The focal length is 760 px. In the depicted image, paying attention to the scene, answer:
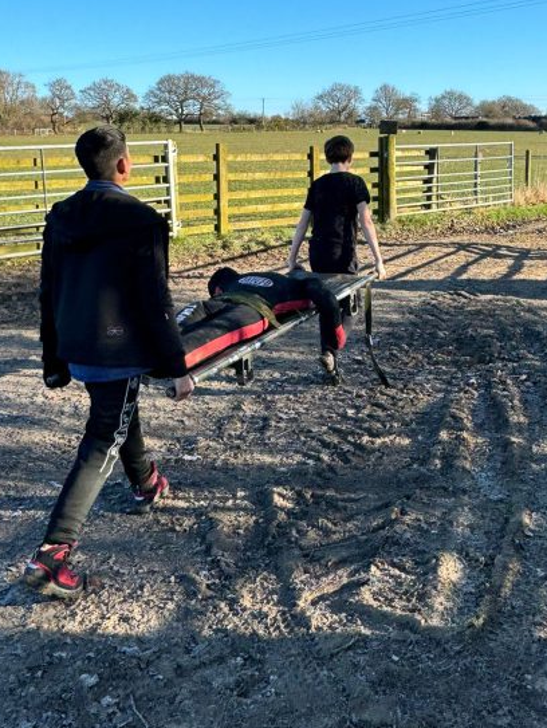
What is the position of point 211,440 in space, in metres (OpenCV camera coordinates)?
(-0.37, 0.45, 4.68)

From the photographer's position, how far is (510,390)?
211 inches

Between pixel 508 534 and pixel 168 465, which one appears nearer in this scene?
pixel 508 534

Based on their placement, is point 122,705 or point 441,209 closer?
point 122,705

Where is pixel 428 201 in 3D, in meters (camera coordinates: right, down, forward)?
(3.49, -3.65, 16.64)

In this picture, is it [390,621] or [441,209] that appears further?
[441,209]

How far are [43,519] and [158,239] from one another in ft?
5.21

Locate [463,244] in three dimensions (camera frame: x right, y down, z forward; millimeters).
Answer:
(3228, -2026, 12612)

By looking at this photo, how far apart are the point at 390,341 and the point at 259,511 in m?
3.36

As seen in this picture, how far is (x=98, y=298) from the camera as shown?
2.92 meters

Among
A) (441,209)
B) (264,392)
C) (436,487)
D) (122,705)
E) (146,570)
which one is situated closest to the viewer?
(122,705)

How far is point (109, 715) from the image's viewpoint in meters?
2.52

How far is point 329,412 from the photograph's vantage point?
5064 mm

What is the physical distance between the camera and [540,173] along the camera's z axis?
27.9 m

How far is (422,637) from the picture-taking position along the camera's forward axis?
9.12 ft

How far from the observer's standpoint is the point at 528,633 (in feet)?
9.08

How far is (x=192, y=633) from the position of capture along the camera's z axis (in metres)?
2.88

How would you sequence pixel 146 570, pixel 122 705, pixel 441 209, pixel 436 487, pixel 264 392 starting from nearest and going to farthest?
pixel 122 705
pixel 146 570
pixel 436 487
pixel 264 392
pixel 441 209

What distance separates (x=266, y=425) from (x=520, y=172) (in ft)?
90.4

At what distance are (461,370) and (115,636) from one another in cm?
375

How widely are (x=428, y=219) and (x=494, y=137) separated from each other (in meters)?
45.0

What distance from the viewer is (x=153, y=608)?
9.96 ft

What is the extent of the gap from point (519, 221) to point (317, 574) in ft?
45.4
